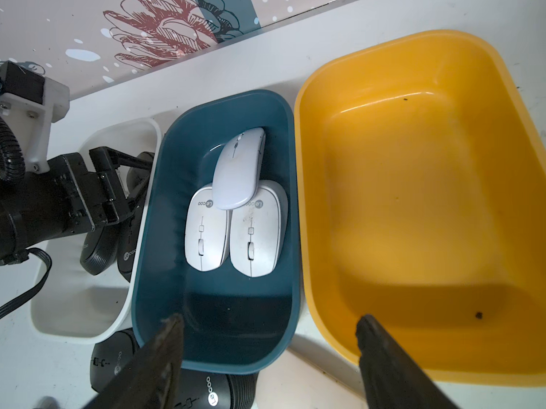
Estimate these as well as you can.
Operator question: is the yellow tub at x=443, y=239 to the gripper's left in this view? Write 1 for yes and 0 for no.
0
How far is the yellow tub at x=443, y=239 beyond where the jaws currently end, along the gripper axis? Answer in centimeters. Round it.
Only counting the approach direction, the yellow tub at x=443, y=239 is forward of the fingertip plane by 11 centimeters.
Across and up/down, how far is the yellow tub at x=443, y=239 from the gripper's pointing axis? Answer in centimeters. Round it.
The alignment correction needed for the yellow tub at x=443, y=239 in gripper coordinates is 15 centimeters right and 5 centimeters down.
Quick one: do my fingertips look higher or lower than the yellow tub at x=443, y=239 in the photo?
In the photo, the fingertips appear lower than the yellow tub at x=443, y=239.
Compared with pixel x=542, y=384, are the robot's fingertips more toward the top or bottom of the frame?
The robot's fingertips are nearer the top of the frame than pixel x=542, y=384.
